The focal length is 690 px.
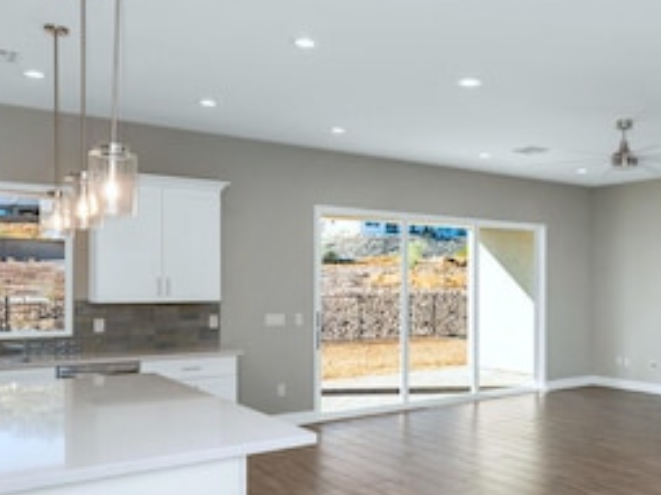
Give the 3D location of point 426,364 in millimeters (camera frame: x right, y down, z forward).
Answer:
(1222, 1451, 8361)

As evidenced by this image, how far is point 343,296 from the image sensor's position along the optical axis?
7774mm

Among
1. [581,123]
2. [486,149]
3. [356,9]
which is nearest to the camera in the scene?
[356,9]

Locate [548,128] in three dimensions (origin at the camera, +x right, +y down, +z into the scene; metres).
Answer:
(2.00, -1.07, 6.15)

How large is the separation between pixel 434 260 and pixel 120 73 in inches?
171

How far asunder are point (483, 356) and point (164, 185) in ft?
15.2

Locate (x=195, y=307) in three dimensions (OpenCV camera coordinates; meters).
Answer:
(-1.18, 0.59, 6.76)

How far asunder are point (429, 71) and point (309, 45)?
84cm

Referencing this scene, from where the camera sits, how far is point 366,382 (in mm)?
8330

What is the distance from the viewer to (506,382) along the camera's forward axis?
9.03 m

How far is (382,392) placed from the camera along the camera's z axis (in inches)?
324

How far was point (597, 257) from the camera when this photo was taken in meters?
9.51

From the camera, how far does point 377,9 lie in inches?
149

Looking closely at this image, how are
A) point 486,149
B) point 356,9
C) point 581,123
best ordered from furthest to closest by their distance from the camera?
point 486,149 → point 581,123 → point 356,9

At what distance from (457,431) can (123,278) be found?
3.34 meters

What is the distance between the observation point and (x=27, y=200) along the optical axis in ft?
20.5

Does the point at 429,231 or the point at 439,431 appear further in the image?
the point at 429,231

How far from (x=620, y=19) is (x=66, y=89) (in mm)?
3925

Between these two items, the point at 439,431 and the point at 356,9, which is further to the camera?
the point at 439,431

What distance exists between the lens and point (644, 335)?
8.72 metres

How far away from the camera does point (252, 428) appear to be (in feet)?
8.94

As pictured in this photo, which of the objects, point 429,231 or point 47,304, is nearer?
point 47,304

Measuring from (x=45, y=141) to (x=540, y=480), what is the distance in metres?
4.79
